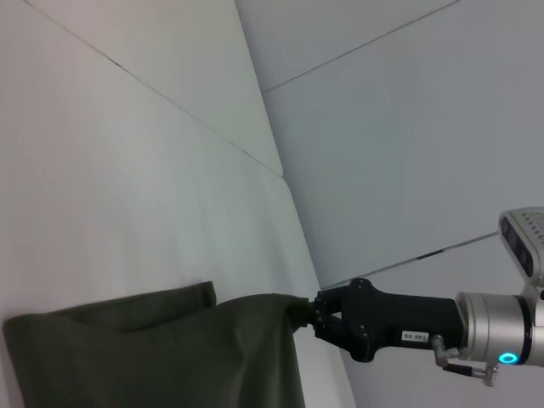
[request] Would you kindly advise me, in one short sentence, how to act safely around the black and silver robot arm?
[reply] Please keep your fingers clear of its gripper while it is powered on.
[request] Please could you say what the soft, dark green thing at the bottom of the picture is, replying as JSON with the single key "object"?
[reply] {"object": "piece of cloth"}
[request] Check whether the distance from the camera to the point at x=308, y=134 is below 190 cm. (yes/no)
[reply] Yes
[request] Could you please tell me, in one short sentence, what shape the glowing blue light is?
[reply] The glowing blue light is an oval ring.
